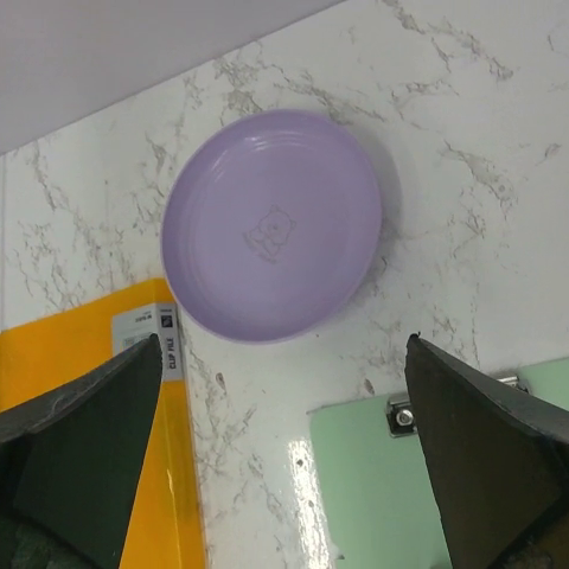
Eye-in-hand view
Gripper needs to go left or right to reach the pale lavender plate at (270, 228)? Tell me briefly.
For the pale lavender plate, it's left.

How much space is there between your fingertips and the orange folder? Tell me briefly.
41.8 cm.

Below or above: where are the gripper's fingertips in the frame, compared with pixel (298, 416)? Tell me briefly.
In the frame, the gripper's fingertips are above pixel (298, 416).

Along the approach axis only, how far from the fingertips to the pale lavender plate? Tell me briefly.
22.1 cm ahead.

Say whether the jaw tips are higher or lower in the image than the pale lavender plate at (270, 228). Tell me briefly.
In the image, the jaw tips appear lower than the pale lavender plate at (270, 228).

